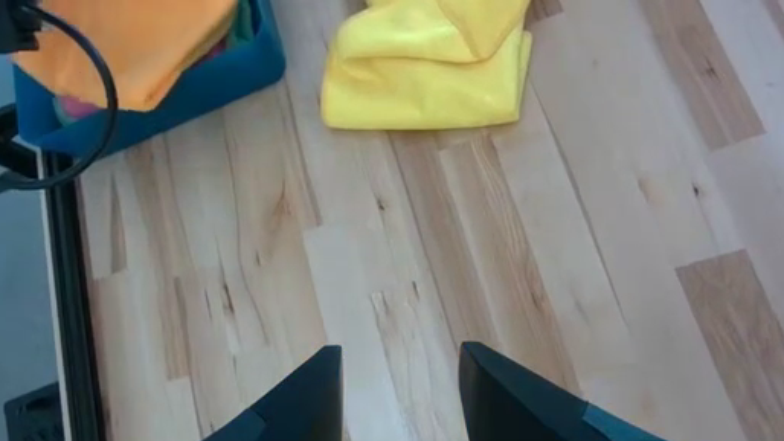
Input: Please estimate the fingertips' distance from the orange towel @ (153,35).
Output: 434 mm
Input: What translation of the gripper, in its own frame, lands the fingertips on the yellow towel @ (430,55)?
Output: Right: 51 mm, then up: 89 mm, then forward: 330 mm
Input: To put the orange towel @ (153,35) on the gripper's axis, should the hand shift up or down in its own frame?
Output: Up
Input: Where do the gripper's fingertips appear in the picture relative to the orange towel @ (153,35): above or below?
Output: Below
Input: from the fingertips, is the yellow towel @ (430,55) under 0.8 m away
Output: Yes
